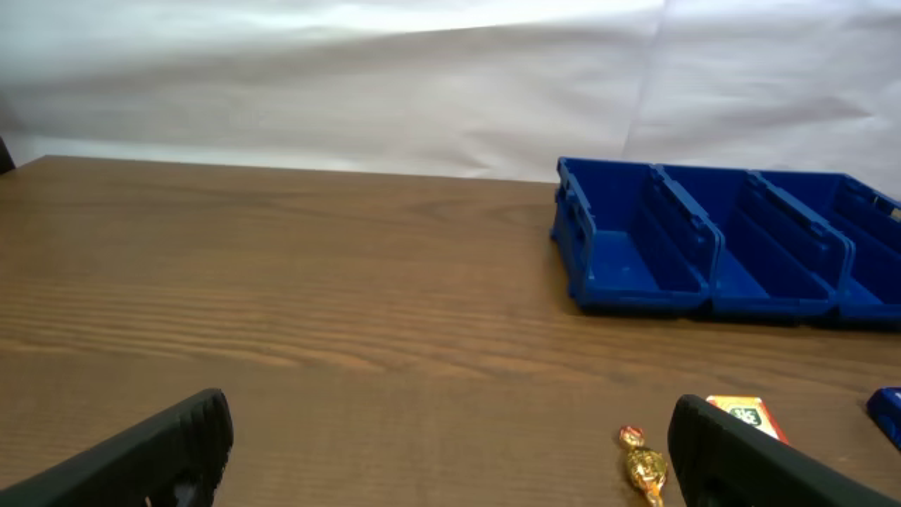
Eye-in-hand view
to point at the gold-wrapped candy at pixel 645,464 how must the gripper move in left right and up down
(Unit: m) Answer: Right: 0.111 meters, down: 0.151 meters
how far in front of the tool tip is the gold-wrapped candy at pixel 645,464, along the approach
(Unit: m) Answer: 0.117 meters
